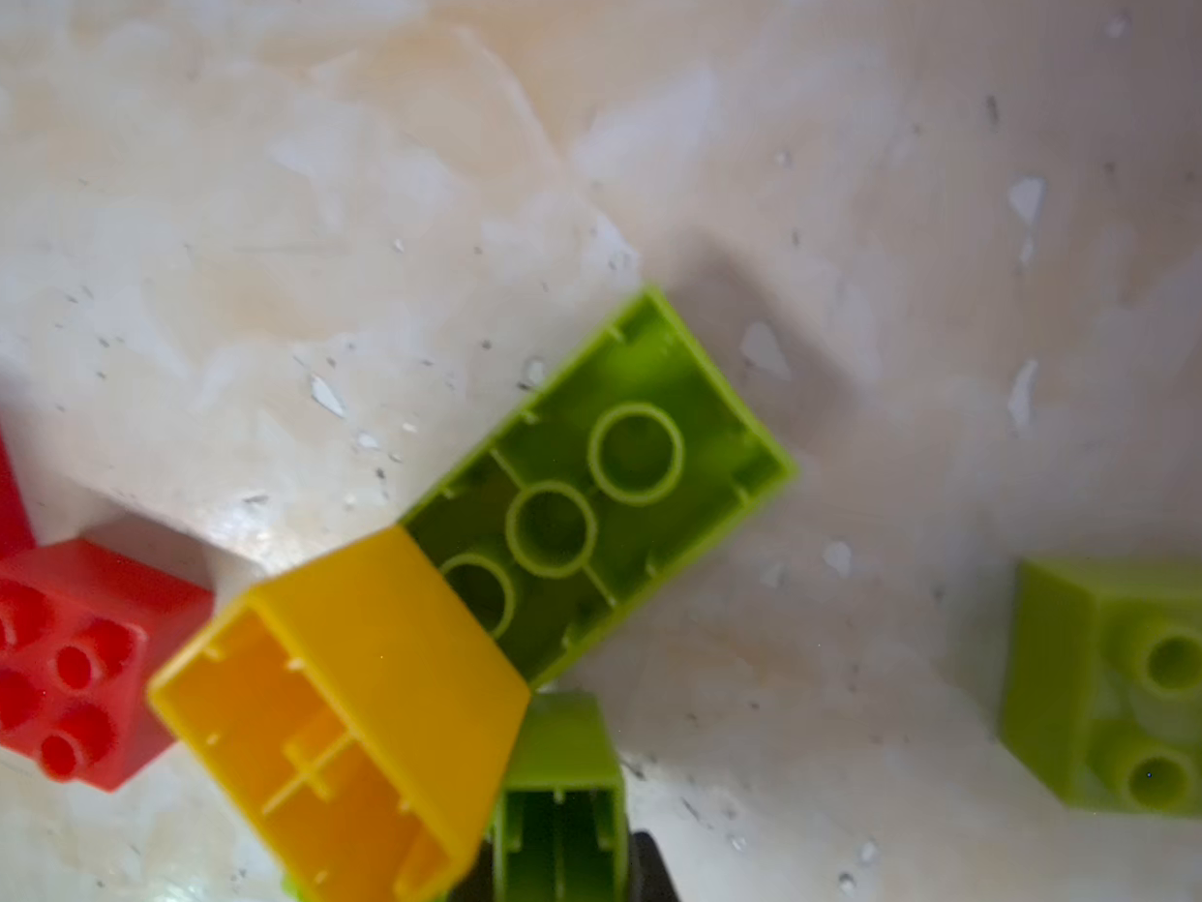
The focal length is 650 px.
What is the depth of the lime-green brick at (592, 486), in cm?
9.7
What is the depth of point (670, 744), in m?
0.122
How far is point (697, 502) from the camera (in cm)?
9.9
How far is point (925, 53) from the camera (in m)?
0.099
